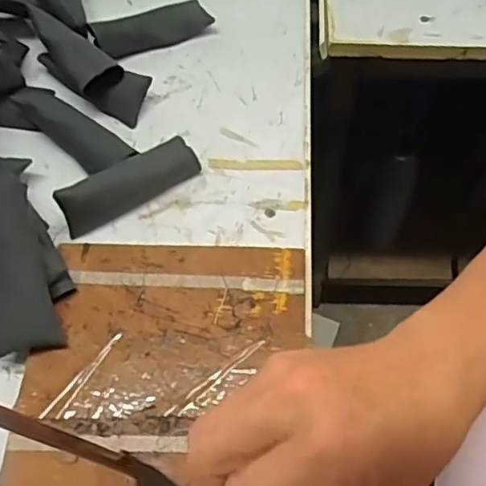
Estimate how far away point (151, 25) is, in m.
0.506
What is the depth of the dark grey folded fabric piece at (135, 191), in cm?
43.4
